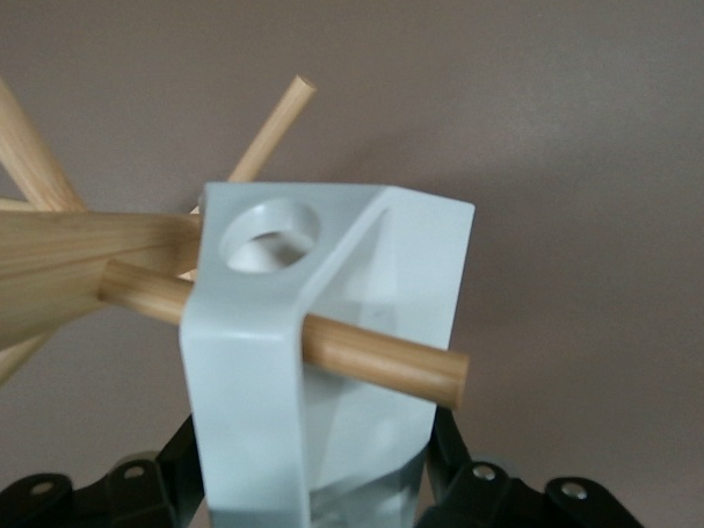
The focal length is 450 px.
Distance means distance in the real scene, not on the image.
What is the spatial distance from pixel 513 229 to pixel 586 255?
0.067 m

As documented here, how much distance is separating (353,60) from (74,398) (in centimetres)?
34.5

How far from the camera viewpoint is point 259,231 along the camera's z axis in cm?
10.6

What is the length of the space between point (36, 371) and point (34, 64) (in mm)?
234

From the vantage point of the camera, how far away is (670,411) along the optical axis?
39.2cm

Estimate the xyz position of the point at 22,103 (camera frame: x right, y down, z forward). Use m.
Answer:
(-0.244, -0.118, 0.330)

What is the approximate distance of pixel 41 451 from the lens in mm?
358

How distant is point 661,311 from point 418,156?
0.817 ft

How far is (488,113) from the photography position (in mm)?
355

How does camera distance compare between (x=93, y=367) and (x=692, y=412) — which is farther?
(x=692, y=412)

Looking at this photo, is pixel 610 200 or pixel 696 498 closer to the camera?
pixel 610 200

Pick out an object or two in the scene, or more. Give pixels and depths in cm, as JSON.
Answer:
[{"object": "cup", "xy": [382, 276], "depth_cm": 11.7}, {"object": "blocky handle", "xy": [248, 370], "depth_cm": 8.5}, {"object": "post", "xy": [69, 265], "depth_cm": 8.4}, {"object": "peg", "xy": [382, 361], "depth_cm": 7.9}]

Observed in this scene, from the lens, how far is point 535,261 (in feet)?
1.213

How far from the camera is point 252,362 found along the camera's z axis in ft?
0.275

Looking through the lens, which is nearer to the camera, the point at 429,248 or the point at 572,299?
the point at 429,248

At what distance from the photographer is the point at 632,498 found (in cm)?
39.9

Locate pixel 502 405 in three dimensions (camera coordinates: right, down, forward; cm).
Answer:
(12.9, 12.1, 38.1)

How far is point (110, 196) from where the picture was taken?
0.342 m
